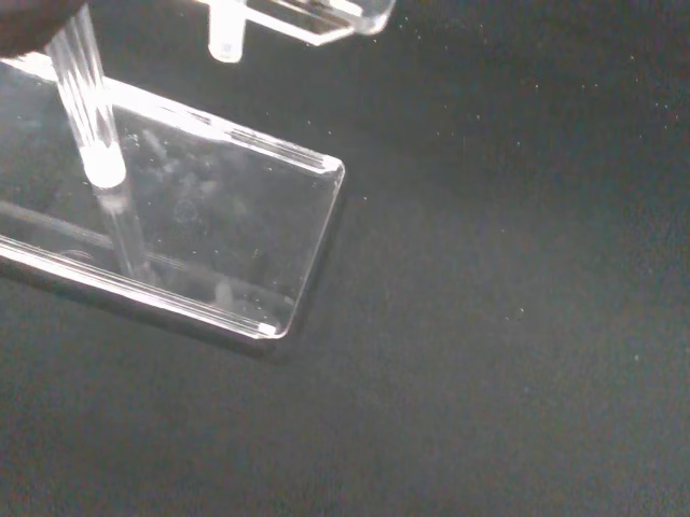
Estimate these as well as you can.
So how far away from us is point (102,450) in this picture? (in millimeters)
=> 252mm
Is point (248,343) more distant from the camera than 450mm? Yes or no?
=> no
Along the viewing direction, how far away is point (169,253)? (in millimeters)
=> 287mm
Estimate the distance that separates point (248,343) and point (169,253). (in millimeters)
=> 53mm
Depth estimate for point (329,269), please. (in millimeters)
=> 300mm
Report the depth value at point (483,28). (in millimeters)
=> 381mm
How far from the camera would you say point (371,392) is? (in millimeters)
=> 280mm
